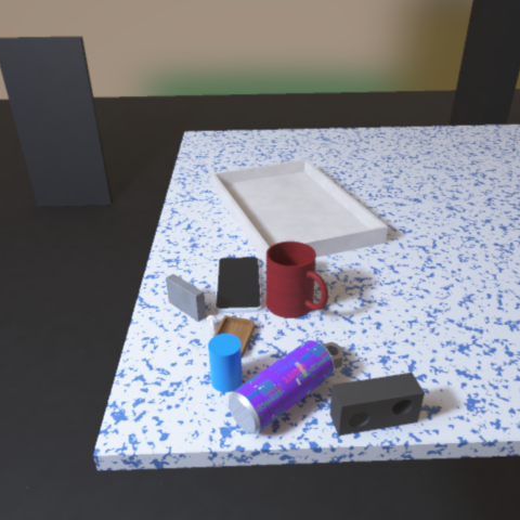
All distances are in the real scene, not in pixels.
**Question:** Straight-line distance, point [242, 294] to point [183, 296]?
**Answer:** Around 9.6 cm

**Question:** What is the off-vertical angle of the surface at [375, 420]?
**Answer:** Around 0°

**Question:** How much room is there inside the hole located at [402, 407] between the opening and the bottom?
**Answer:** Around 1.5 cm

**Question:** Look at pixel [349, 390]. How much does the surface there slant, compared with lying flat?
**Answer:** Around 0°

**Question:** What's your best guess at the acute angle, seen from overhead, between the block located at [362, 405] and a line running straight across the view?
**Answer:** Around 11°

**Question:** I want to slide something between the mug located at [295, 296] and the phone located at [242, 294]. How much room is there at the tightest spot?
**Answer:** Around 0.6 cm

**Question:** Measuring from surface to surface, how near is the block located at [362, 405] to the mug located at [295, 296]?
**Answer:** Around 15.6 cm

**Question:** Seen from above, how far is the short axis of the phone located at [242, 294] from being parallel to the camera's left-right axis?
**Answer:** Around 1°

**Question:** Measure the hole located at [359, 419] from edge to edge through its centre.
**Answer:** Around 2.5 cm

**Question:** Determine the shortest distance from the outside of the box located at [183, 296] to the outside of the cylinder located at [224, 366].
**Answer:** Around 10.7 cm

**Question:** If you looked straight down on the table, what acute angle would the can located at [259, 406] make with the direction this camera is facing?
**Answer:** Around 47°

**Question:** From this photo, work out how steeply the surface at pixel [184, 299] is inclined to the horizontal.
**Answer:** Around 90°

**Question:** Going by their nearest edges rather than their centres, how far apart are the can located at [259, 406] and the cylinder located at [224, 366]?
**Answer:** Around 2.5 cm

